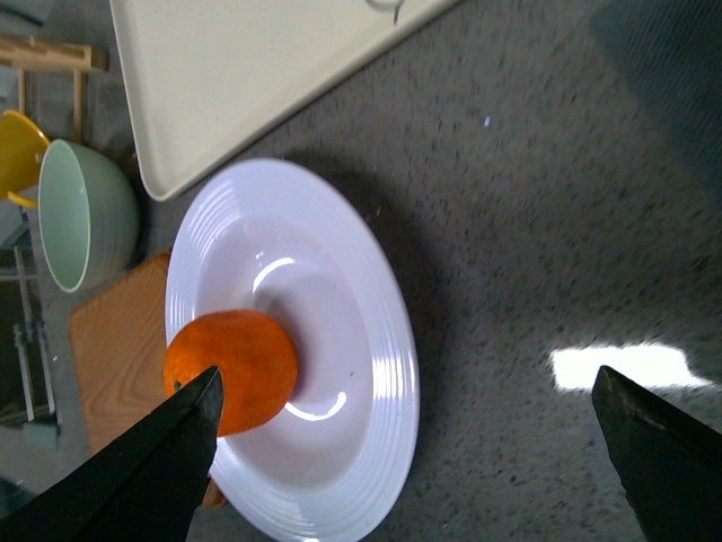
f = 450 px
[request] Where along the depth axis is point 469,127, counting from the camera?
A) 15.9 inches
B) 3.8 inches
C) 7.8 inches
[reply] C) 7.8 inches
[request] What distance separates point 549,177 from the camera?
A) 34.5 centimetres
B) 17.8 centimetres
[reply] B) 17.8 centimetres
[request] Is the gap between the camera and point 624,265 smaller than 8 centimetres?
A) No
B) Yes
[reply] A) No
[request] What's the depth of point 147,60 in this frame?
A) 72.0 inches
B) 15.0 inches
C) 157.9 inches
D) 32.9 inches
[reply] B) 15.0 inches
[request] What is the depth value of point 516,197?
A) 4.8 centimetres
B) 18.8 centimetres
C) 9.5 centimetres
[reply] B) 18.8 centimetres
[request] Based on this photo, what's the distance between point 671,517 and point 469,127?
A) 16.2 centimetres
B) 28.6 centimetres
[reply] A) 16.2 centimetres
